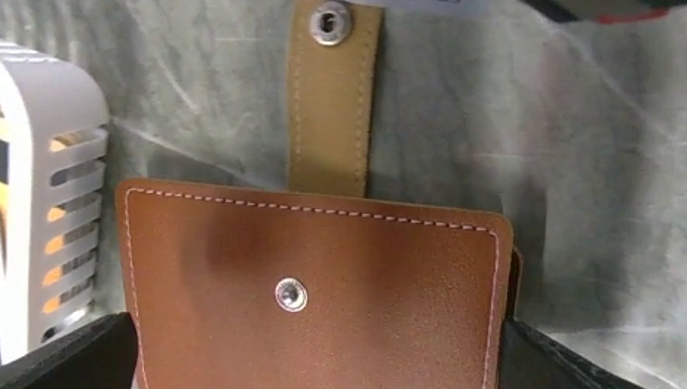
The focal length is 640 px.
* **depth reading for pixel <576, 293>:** 150 millimeters
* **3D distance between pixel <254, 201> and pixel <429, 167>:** 43 millimeters
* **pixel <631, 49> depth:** 133 millimeters
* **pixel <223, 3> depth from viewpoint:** 163 millimeters
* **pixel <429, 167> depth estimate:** 155 millimeters
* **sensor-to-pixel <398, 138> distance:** 156 millimeters
